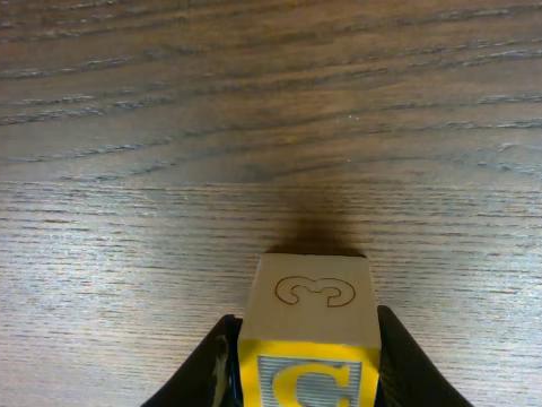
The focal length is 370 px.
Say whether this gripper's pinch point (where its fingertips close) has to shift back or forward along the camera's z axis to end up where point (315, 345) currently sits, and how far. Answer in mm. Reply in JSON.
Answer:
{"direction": "back", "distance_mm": 22}

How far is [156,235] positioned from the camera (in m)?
0.10

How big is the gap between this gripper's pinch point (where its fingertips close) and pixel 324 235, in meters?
0.03

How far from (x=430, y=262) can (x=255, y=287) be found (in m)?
0.05

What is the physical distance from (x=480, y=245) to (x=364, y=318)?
0.04 metres

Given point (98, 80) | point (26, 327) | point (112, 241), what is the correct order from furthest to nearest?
point (26, 327) > point (112, 241) > point (98, 80)

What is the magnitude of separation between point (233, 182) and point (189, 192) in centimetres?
1.2

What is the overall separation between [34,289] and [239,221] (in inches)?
2.98

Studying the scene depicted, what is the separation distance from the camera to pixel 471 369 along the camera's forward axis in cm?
11.1

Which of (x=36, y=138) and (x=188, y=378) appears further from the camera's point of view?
(x=36, y=138)

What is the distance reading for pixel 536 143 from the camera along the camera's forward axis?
0.08 m

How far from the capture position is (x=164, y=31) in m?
0.08

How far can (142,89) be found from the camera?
86 mm

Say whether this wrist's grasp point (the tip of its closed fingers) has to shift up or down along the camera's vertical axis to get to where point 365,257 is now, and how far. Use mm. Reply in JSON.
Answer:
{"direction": "up", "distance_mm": 19}

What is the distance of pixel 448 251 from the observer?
93mm

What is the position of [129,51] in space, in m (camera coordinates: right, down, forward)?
(-0.031, -0.033, 0.082)

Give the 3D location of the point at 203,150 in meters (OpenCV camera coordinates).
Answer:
(-0.016, -0.013, 0.090)

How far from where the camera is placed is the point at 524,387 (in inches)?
4.40

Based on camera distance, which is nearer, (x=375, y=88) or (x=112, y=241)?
(x=375, y=88)

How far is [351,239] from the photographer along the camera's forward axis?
0.10 m

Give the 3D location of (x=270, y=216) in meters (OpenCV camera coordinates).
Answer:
(0.000, 0.003, 0.096)

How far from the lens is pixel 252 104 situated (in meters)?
0.08

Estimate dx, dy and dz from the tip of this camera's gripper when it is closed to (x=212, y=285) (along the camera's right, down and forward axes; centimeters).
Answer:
(-2.3, -1.0, 1.5)

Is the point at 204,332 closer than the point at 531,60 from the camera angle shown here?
No

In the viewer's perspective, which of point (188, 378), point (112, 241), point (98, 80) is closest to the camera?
point (188, 378)

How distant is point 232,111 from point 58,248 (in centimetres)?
6.9

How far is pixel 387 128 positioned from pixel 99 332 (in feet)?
0.37
